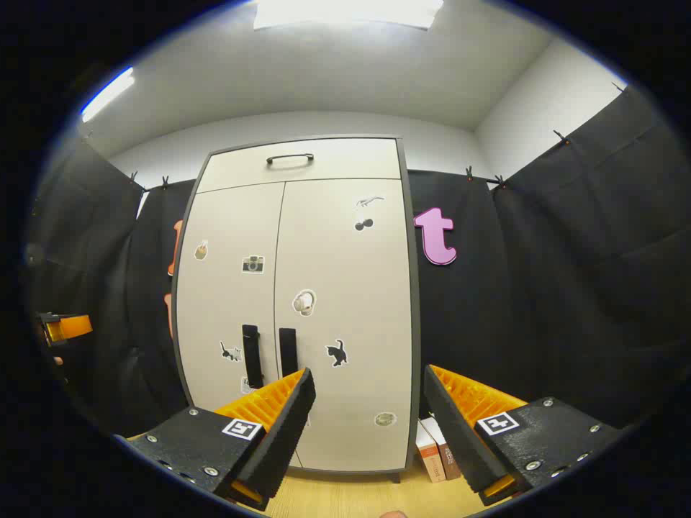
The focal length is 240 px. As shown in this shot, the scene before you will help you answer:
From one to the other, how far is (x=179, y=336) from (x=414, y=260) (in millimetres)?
564

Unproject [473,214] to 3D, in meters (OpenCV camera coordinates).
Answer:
(0.613, -0.247, 0.964)

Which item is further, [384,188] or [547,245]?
[547,245]

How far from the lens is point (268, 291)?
1.392 ft

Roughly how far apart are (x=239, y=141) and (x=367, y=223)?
6.562 feet

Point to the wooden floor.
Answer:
(349, 496)

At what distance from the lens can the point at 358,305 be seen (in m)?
0.408

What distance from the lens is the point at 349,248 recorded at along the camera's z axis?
43.9 cm

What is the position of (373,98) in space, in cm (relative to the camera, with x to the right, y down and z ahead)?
(25.1, -194.4, 187.4)

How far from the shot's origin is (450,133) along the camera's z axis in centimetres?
212.0

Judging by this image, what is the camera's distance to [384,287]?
41.3 centimetres

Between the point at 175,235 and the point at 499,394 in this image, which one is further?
the point at 175,235

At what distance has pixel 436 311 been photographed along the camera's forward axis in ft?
2.709

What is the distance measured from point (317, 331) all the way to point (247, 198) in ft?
1.212

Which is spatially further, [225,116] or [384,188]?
[225,116]

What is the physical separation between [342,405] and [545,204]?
111.6 cm

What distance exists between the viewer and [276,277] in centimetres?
43.1

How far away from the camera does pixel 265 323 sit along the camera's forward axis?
407 mm
